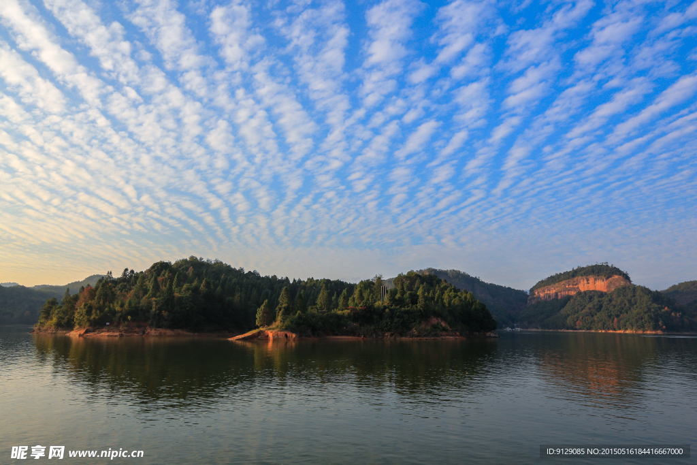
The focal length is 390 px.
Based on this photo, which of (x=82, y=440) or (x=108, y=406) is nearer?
(x=82, y=440)

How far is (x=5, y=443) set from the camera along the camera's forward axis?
28.0 m

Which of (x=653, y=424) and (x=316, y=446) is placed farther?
(x=653, y=424)

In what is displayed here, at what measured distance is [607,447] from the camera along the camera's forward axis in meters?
28.8

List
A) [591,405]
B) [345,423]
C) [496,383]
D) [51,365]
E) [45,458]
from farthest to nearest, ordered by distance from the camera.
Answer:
[51,365] > [496,383] > [591,405] > [345,423] > [45,458]

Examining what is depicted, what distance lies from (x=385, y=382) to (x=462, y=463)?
1254 inches

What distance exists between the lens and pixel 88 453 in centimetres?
2623

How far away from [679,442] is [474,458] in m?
17.6

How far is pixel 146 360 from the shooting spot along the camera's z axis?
78.8m

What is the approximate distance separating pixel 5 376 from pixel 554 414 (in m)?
74.4

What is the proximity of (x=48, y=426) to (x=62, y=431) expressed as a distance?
2.66 m

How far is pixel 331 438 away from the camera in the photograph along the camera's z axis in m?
30.2

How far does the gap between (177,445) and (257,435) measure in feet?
18.7

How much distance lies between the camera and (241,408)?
38.9 m

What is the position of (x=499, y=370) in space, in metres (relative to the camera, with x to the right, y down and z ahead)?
(27.57, 25.16, 71.31)

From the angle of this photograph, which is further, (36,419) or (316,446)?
(36,419)

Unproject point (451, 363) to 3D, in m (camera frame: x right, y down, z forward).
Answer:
(21.01, 26.77, 79.81)

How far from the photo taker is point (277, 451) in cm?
2688

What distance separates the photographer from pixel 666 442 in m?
30.0

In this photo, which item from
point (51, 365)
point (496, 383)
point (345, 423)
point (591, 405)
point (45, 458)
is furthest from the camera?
point (51, 365)

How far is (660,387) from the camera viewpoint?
178ft

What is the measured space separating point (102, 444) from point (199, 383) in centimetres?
2563

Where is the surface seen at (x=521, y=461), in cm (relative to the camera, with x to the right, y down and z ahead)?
(1130, 1498, 2566)
